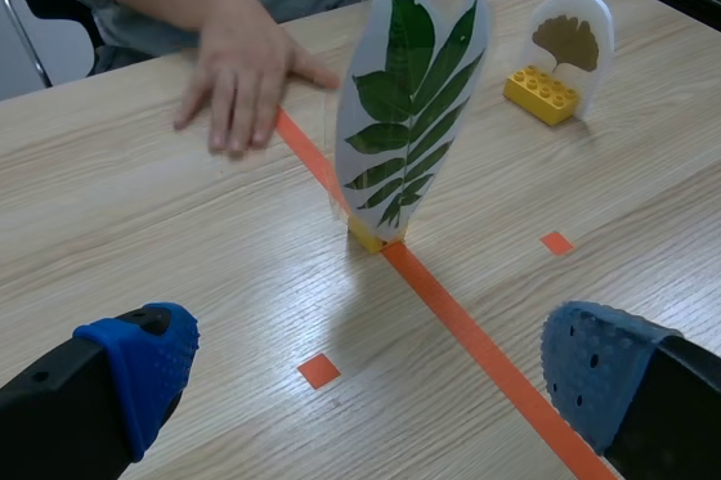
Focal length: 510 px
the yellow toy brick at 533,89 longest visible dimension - 6.7 cm
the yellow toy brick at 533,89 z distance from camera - 48.1 cm
